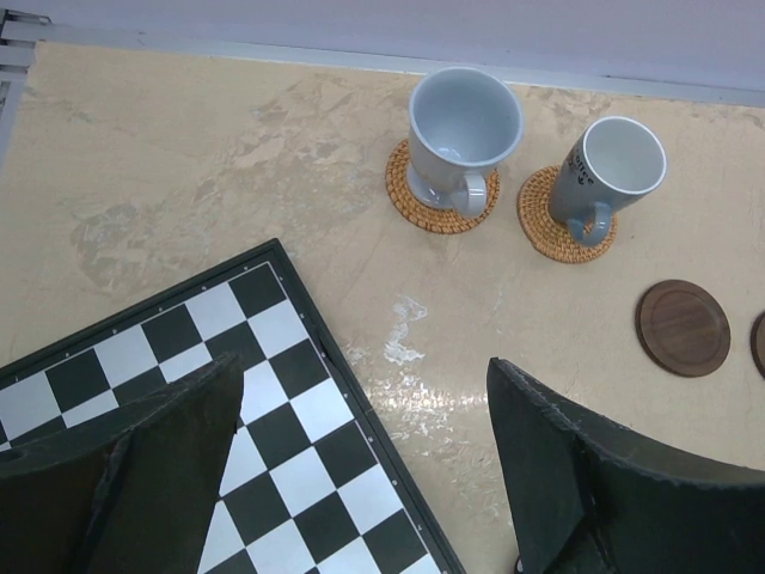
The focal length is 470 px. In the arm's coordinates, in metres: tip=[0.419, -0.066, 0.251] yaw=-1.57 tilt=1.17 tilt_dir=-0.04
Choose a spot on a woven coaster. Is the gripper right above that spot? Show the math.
Woven coaster: at (445, 221)
Going straight down, the gripper lands at: (348, 414)
Error right in the image: about 0.083 m
Error up in the image: about 0.170 m
Image right, in the arm's axes = (cos(yaw), sin(yaw)) = (cos(-1.57), sin(-1.57)) = (0.001, -1.000)
Image up, in the arm's axes = (-sin(yaw), cos(yaw)) = (1.000, 0.001)
Move = error right * image right + error up * image up = 0.083 * (0.001, -1.000) + 0.170 * (1.000, 0.001) = (0.170, -0.083) m
New position = tip + move = (0.419, -0.066) + (0.170, -0.083) = (0.589, -0.149) m
Length of the move = sqrt(0.170^2 + (-0.083)^2) = 0.189 m
Lined up (within 0.02 m)? 0.189 >= 0.02, so no
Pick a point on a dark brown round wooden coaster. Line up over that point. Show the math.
Dark brown round wooden coaster: at (681, 323)
Going straight down, the gripper lands at: (348, 414)
Error right in the image: about 0.300 m
Error up in the image: about 0.081 m
Image right, in the arm's axes = (cos(yaw), sin(yaw)) = (cos(-1.57), sin(-1.57)) = (0.001, -1.000)
Image up, in the arm's axes = (-sin(yaw), cos(yaw)) = (1.000, 0.001)
Move = error right * image right + error up * image up = 0.300 * (0.001, -1.000) + 0.081 * (1.000, 0.001) = (0.081, -0.300) m
New position = tip + move = (0.419, -0.066) + (0.081, -0.300) = (0.500, -0.366) m
Length of the move = sqrt(0.081^2 + (-0.300)^2) = 0.311 m
Lined up to begin with (within 0.02 m)? 0.311 >= 0.02, so no
